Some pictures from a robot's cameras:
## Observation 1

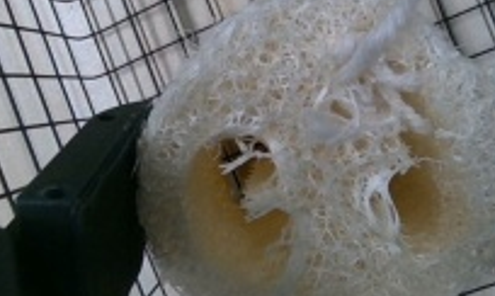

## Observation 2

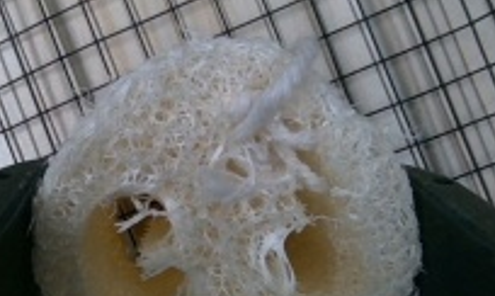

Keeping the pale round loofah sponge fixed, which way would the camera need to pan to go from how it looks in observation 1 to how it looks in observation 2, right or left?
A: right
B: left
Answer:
A
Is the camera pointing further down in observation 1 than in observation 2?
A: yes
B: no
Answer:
A
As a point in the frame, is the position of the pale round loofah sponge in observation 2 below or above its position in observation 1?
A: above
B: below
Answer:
B
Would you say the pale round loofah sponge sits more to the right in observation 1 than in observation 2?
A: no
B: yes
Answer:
B
